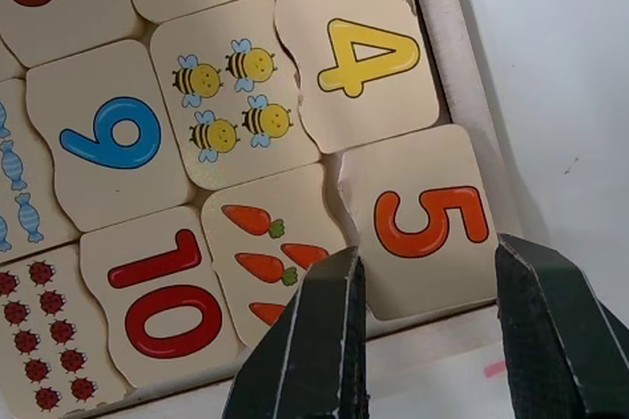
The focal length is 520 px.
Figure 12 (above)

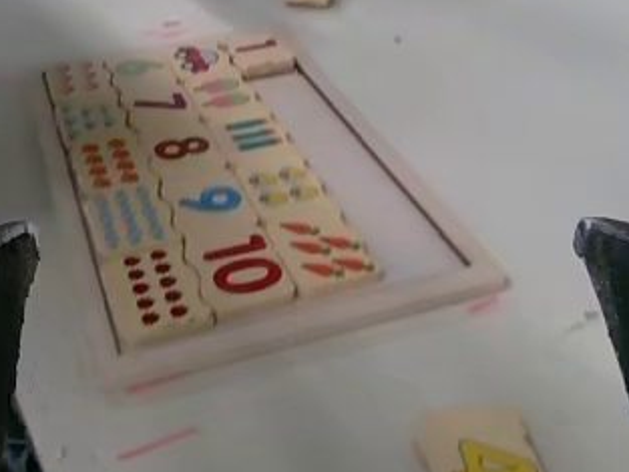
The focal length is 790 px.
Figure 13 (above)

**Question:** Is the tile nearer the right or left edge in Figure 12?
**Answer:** right

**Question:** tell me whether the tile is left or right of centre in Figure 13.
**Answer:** left

